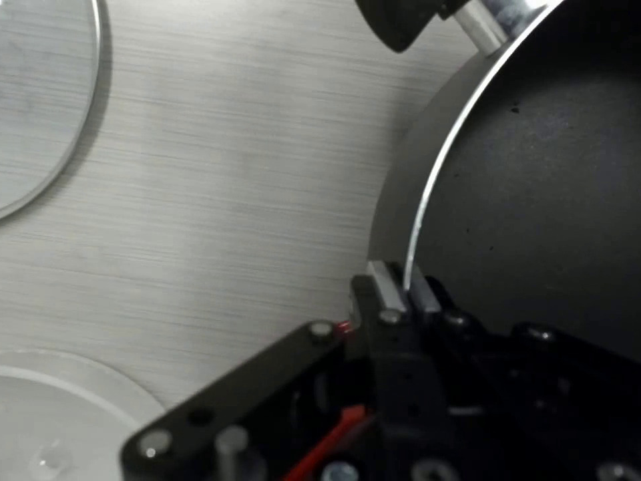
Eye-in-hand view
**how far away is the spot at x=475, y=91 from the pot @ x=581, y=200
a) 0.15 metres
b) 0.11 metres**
b)

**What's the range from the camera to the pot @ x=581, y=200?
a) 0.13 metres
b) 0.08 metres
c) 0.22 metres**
c)

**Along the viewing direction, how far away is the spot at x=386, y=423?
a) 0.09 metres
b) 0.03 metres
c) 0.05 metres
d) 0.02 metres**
a)

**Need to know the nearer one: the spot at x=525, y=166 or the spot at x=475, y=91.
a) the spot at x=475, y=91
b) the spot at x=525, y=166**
a)

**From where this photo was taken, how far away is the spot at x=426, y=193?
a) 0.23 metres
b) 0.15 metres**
b)

